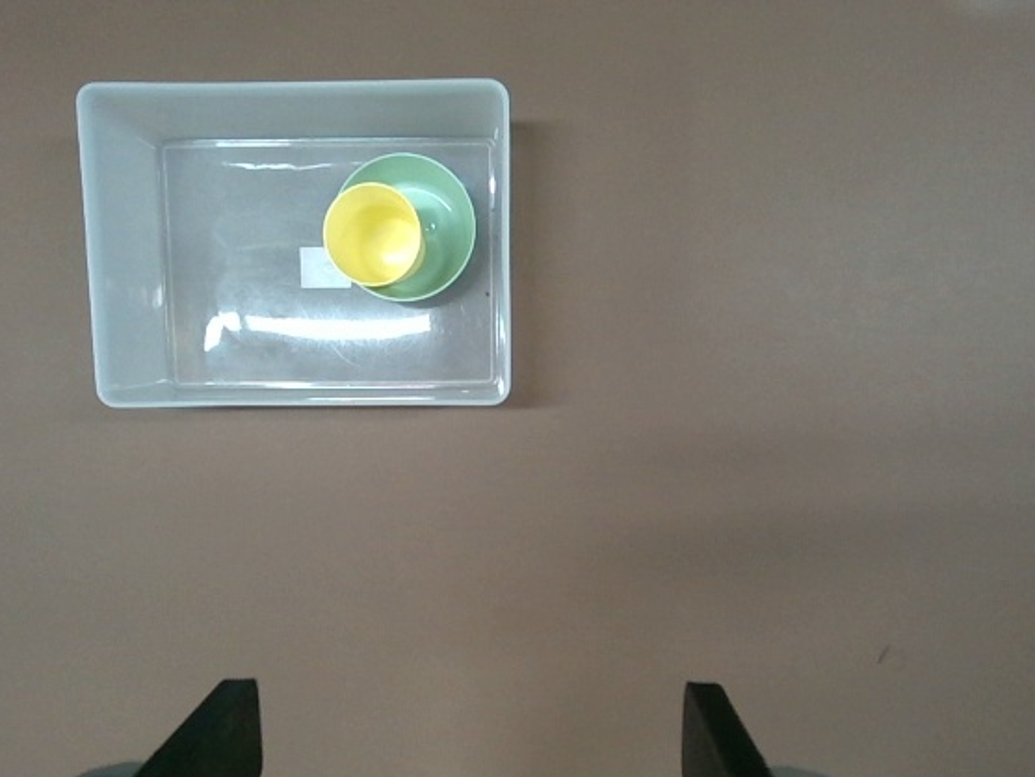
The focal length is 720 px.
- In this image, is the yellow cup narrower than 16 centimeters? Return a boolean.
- True
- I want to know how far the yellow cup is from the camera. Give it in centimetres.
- 54.6 centimeters.
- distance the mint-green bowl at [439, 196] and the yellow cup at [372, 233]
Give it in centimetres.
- 9.8 centimeters.
